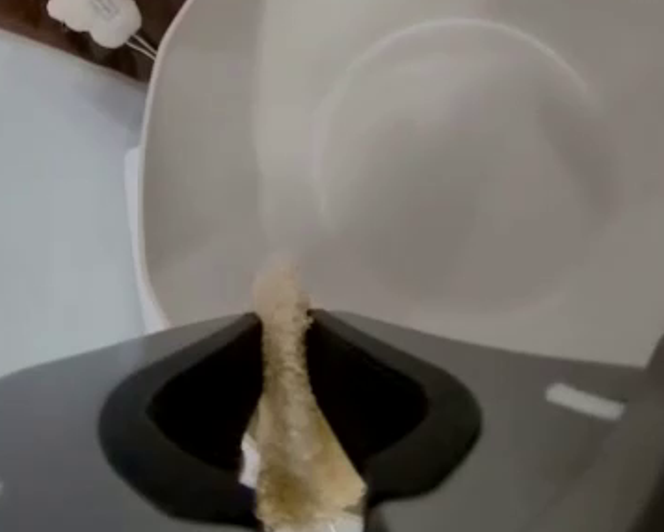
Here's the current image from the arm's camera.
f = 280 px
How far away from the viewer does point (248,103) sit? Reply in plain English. Point (248,103) sits 13.7 cm from the camera.
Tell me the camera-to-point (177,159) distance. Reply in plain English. The z-distance from the camera to point (177,159) is 11.8 cm.
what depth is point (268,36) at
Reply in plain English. Point (268,36) has a depth from the camera of 12.0 cm.
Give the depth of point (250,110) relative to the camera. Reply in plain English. The range from the camera to point (250,110) is 14.0 cm.
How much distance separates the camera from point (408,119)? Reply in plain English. Relative to the camera, point (408,119) sits at a depth of 15.3 cm.
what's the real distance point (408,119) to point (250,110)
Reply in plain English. The distance from point (408,119) to point (250,110) is 9.7 cm.
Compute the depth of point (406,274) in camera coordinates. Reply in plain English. The range from the camera to point (406,274) is 17.3 cm.
